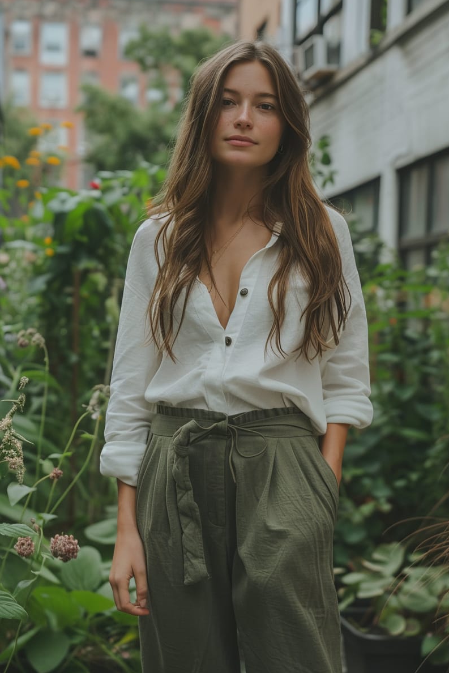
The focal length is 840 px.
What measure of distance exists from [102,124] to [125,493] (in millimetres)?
24239

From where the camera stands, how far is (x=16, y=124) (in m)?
30.3

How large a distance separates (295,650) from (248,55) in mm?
971

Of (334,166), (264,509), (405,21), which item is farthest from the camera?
(334,166)

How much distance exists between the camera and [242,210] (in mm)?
1518

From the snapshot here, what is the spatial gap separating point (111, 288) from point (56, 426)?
497mm

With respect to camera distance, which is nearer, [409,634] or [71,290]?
[409,634]

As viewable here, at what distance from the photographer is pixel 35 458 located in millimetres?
2381

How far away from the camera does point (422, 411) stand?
9.69 feet

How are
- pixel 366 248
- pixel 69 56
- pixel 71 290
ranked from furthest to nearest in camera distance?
1. pixel 69 56
2. pixel 366 248
3. pixel 71 290

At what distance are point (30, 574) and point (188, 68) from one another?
72.1ft

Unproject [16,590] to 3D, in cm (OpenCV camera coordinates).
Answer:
(-37, 45, 151)

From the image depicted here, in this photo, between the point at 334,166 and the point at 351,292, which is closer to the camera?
the point at 351,292

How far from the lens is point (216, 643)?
1.39 metres

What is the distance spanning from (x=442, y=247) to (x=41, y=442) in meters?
1.68

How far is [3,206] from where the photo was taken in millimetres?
4040

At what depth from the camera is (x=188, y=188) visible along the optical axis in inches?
57.7

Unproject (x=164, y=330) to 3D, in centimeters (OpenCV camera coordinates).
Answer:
(-10, -1, 142)

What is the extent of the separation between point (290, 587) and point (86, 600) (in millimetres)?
798

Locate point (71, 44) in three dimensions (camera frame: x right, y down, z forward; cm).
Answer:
(-719, -1375, 3952)

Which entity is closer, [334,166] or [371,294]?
[371,294]

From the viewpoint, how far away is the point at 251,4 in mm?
10091

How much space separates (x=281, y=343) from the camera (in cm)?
137
